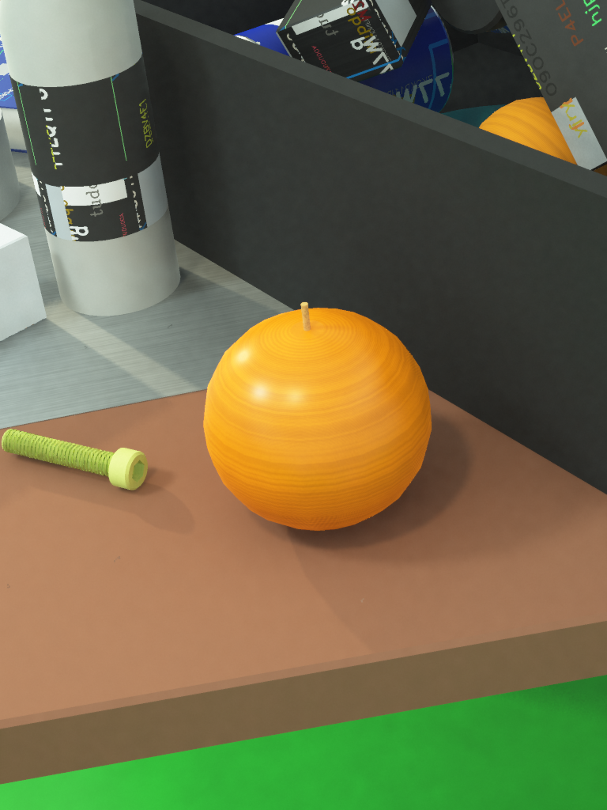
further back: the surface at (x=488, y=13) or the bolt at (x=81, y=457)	the surface at (x=488, y=13)
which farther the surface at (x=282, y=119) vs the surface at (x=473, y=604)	the surface at (x=282, y=119)
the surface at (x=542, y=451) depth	532 mm
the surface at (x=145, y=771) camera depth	1383 mm
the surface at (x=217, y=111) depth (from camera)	626 mm
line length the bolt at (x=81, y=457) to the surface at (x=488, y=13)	282 mm
